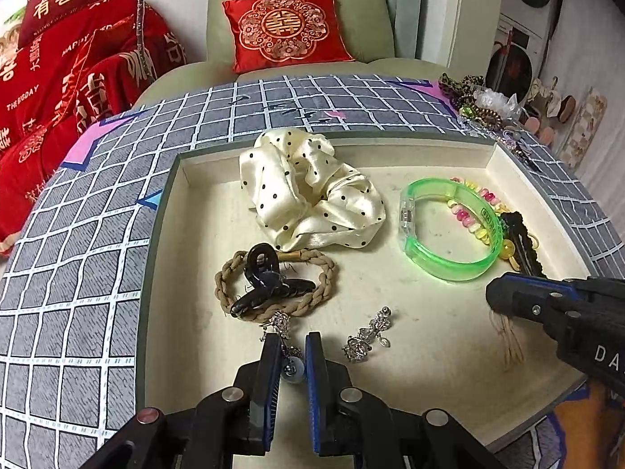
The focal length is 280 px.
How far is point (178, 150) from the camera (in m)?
0.247
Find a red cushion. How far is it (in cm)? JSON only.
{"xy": [305, 39], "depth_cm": 69.3}
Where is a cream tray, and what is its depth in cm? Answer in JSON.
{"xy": [444, 357], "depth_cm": 12.5}
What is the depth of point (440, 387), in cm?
11.7
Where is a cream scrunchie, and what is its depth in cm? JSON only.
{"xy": [313, 201], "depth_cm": 15.5}
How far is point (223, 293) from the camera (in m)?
0.144
